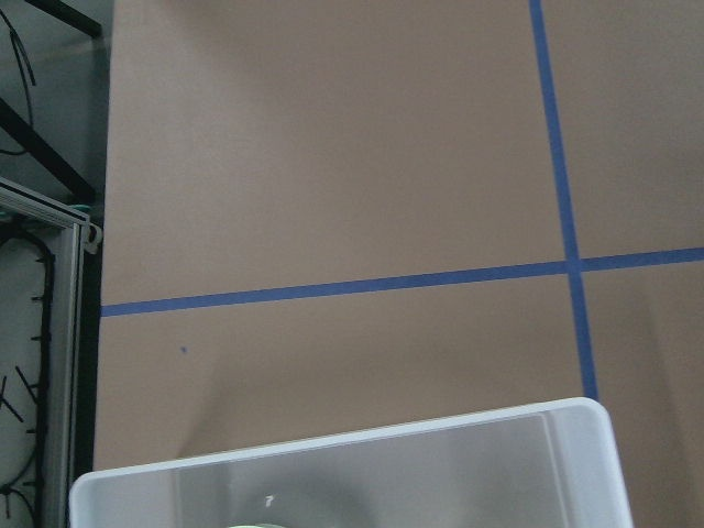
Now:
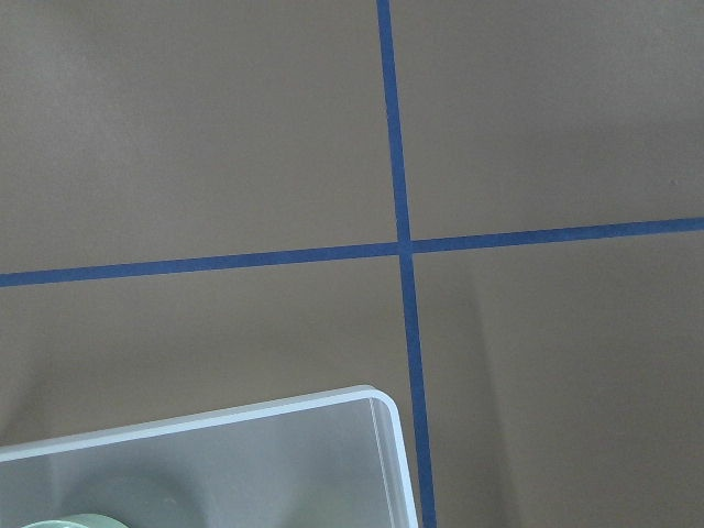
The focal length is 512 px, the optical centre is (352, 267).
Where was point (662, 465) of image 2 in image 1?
out of view
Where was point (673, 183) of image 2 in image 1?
out of view
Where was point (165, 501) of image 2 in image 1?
[337, 513]
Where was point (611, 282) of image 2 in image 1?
out of view
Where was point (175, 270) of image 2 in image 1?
[344, 289]
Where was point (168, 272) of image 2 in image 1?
[338, 291]
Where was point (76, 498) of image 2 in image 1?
[253, 507]
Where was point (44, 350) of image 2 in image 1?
[224, 364]
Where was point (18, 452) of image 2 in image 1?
[200, 459]
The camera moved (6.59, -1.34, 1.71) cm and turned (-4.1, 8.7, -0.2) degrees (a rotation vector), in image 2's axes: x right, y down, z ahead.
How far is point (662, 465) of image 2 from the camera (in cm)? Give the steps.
In image 1: out of view, so can't triangulate
Depth by eye ≈ 36.5 cm
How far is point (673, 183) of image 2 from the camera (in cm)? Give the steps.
In image 1: out of view, so can't triangulate
Depth by eye ≈ 38.5 cm
